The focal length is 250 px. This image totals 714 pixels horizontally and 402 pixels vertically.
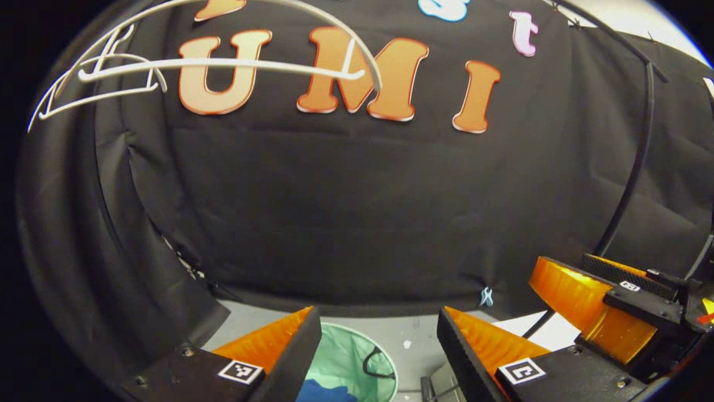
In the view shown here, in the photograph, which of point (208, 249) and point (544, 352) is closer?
point (544, 352)

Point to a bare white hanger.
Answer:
(215, 61)

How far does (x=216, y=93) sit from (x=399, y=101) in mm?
527

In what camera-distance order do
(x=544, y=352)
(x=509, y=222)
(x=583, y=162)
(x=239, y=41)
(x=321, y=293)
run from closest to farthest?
(x=544, y=352)
(x=239, y=41)
(x=583, y=162)
(x=509, y=222)
(x=321, y=293)

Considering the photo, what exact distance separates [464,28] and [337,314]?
150.6 cm

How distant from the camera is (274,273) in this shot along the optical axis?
96.3 cm

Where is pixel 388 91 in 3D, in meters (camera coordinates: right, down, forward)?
(0.084, -0.356, 0.635)

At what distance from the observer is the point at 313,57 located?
54.6cm

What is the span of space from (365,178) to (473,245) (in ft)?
1.93

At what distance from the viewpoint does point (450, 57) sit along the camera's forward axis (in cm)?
59.8

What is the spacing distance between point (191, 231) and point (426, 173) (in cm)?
89.7

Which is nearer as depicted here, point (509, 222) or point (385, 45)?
point (385, 45)

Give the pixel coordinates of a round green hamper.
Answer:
(352,374)

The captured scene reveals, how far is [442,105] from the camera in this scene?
2.231ft

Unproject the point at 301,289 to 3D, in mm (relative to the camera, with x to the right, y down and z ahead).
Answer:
(-264, 459, 1045)

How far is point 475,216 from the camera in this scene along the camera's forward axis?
2.944 ft

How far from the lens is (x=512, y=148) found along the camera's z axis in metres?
0.71

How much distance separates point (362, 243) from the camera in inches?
36.14

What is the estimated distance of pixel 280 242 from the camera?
2.855 feet
